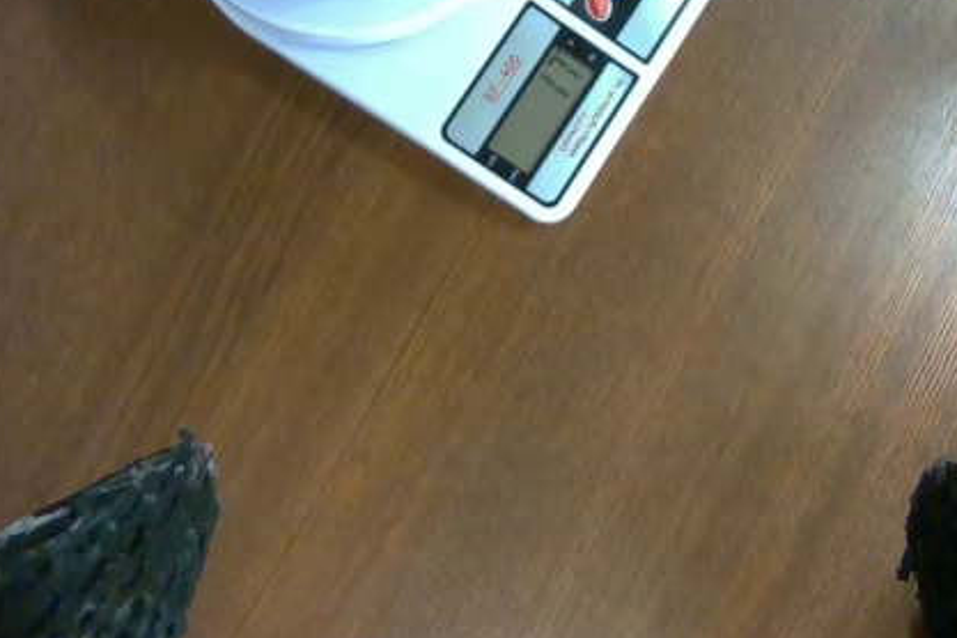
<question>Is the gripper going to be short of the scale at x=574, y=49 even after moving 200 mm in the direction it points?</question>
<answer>Yep.</answer>
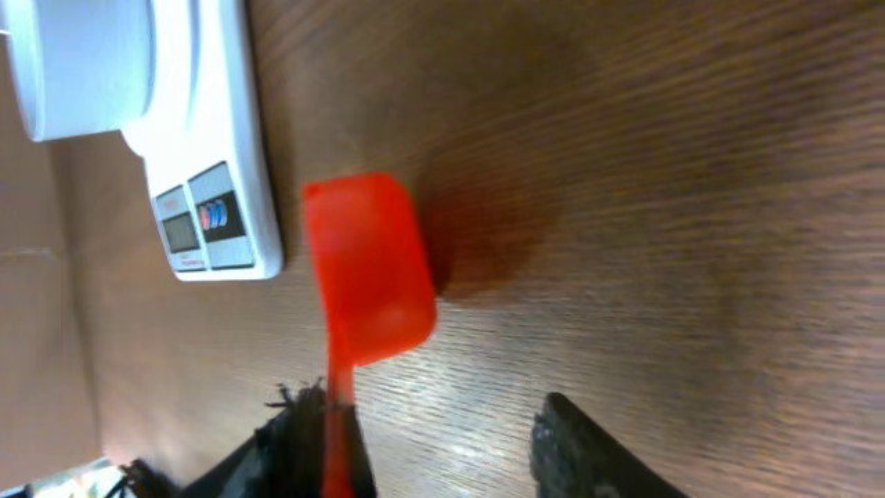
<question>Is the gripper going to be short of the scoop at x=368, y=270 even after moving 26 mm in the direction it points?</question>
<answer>Yep.</answer>
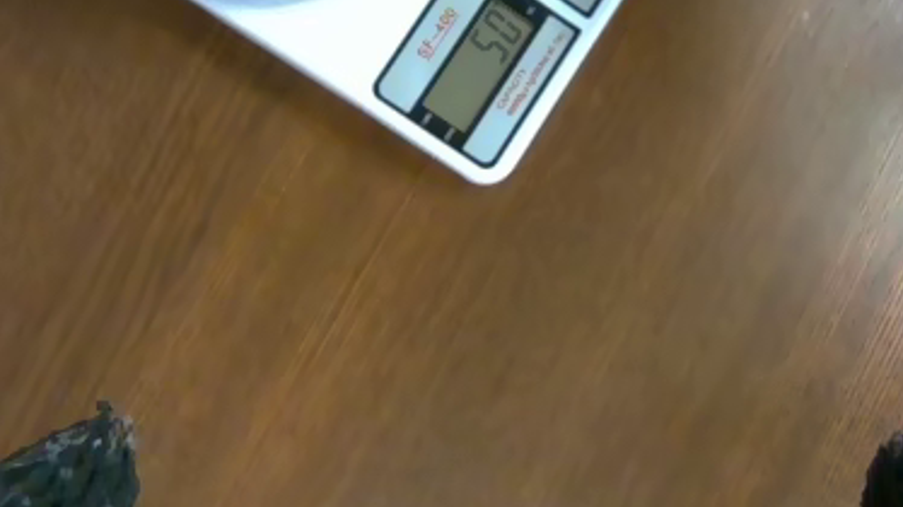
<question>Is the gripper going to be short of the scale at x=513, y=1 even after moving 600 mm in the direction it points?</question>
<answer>Nope.</answer>
